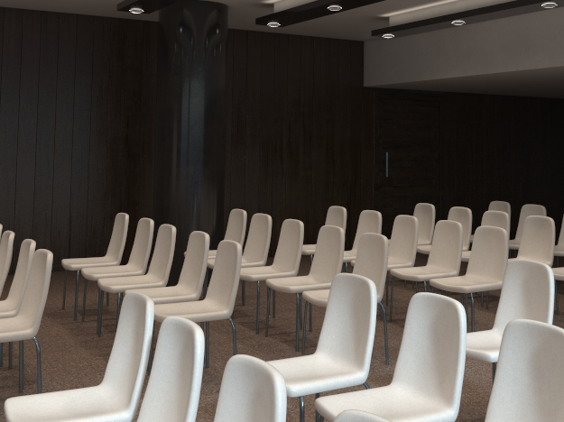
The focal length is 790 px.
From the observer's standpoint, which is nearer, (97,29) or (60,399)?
(60,399)

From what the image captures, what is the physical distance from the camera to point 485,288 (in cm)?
635

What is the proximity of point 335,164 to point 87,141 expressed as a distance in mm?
3651

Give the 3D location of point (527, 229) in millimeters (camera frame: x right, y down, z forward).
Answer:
(2430, 180, 7865)

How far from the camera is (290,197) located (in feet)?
37.1

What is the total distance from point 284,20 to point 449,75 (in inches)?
106

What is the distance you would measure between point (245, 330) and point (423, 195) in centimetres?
627

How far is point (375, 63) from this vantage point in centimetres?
1147

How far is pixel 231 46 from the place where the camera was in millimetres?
10696

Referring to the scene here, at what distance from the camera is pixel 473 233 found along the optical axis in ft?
42.7

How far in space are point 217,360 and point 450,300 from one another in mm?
2825

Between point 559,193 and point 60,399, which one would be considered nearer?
point 60,399

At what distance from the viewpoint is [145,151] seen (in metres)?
10.3

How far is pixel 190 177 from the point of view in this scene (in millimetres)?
8725

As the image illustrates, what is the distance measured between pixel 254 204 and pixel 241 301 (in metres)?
3.11

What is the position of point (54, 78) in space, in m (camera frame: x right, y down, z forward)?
(-2.78, -1.61, 9.63)

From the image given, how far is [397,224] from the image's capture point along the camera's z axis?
306 inches

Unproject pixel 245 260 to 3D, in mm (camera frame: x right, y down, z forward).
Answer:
(-340, 453, 7706)

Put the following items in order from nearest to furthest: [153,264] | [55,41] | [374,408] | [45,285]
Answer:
[374,408] → [45,285] → [153,264] → [55,41]

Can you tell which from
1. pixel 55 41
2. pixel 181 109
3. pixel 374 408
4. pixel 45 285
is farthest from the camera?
pixel 55 41

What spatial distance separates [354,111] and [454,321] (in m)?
8.50

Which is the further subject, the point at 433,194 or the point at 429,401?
the point at 433,194

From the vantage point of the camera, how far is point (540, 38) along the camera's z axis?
864 cm
